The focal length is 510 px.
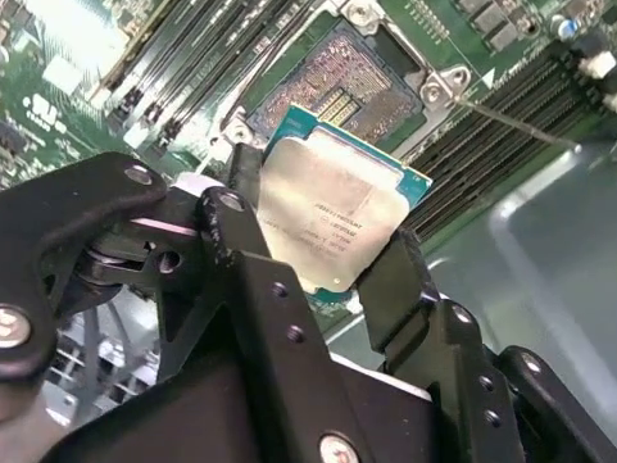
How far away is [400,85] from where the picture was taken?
0.22 metres

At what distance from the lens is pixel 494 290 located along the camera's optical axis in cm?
22.4

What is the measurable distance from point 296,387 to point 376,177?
8.3 cm

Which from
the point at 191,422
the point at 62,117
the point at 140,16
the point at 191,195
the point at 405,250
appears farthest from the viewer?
the point at 62,117

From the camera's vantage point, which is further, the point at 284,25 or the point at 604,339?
the point at 284,25

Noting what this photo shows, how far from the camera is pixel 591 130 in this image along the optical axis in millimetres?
235

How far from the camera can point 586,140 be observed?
238 mm

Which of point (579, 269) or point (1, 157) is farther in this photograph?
point (1, 157)

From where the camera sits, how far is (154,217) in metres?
0.10

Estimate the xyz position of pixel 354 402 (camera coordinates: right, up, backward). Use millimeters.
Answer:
(7, -27, -81)

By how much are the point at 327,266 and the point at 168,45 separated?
119 mm

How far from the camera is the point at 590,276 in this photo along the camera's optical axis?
0.20 meters

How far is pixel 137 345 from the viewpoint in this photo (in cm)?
31.5

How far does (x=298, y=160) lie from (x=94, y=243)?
0.06 meters

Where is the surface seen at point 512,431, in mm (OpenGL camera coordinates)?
(34, -34, -86)

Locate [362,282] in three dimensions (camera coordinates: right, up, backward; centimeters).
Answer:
(1.6, -1.6, -15.5)

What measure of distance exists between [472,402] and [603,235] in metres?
0.15

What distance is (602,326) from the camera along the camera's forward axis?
0.590ft

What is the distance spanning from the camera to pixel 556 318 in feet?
0.64

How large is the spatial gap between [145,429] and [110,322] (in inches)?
10.54

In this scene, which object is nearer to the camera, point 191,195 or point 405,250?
point 191,195

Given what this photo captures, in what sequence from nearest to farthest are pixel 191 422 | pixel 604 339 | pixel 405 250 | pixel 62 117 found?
pixel 191 422
pixel 405 250
pixel 604 339
pixel 62 117

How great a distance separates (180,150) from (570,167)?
0.18 metres
